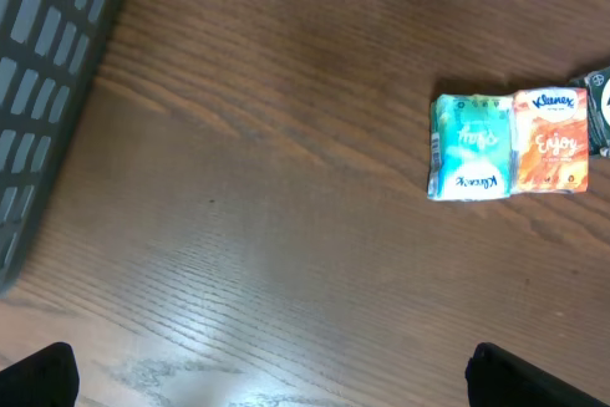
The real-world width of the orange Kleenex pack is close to 2.0in.
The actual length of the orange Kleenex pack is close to 2.9in.
